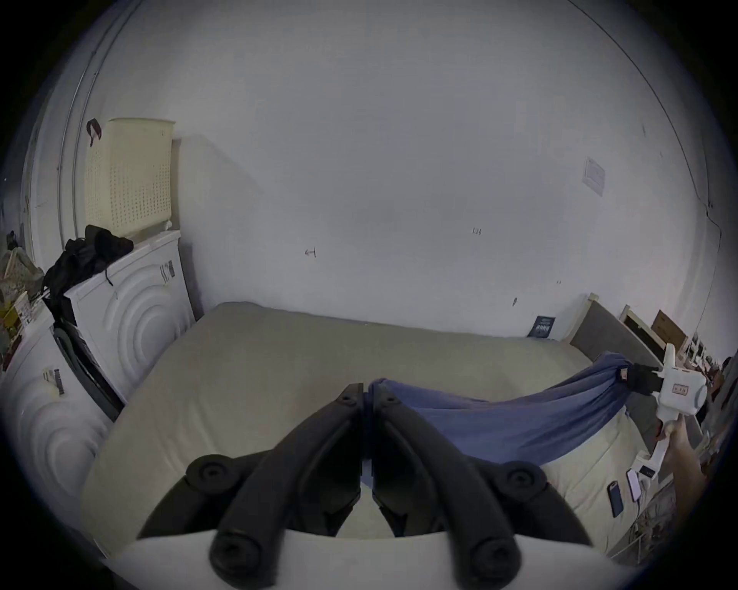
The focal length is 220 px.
Need depth of the surface at (482, 185) from the camera.
[1] 0.698 meters
[2] 0.331 meters
1

What depth does the camera see the surface at (415, 224) at?
[1] 0.530 meters
[2] 0.785 meters
2

I want to know how far the surface at (451, 119) is from the surface at (442, 225).
[1] 1.534 meters
[2] 0.422 meters
[3] 0.221 meters
[4] 0.805 meters
2

